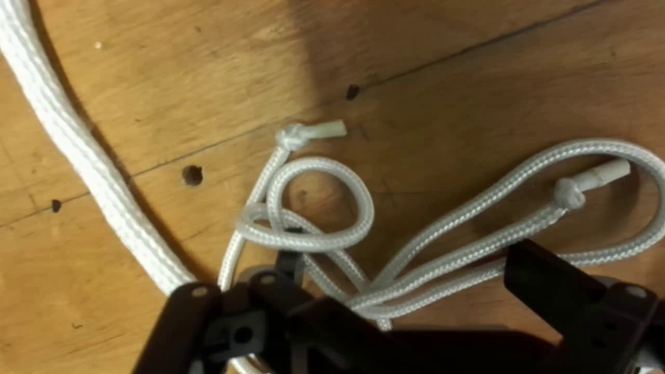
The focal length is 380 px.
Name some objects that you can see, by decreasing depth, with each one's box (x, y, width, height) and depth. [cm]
- thin white cord: [0, 0, 665, 329]; 16.7 cm
- thick white braided rope: [0, 0, 195, 294]; 16.0 cm

